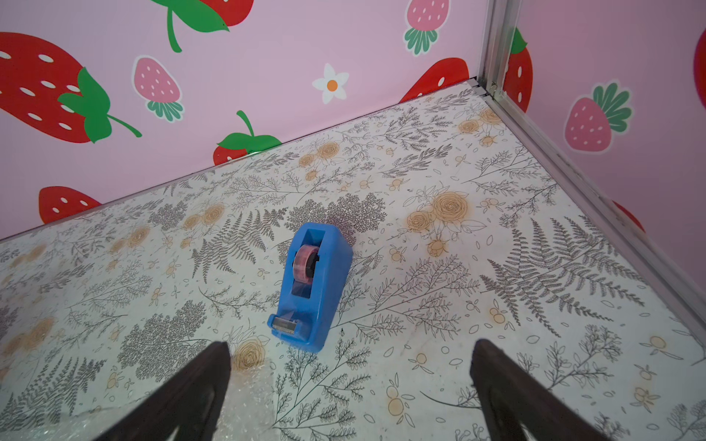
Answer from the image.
Query: Looking at this photo, would you say the point at x=552, y=337 is nearer to the camera than the point at x=312, y=113?
A) Yes
B) No
Result: A)
Query: Looking at this photo, would you say the point at x=621, y=328 is nearer to the camera than the point at x=238, y=416?
A) Yes
B) No
Result: A)
Query: Looking at this photo, would you say the point at x=600, y=321 is nearer to the camera than the point at x=244, y=36?
A) No
B) Yes
Result: B)
Query: Looking at this photo, what's the depth of the point at x=589, y=125?
A) 20.8 cm
B) 29.8 cm
Result: B)
Query: How far is the point at x=238, y=416 from the point at x=589, y=125?
A) 49.0 cm
B) 209.0 cm
C) 101.2 cm
Result: A)
Query: So how far is the point at x=552, y=337 from the point at x=244, y=36?
A) 98.8 cm
B) 50.5 cm
C) 25.8 cm
Result: B)
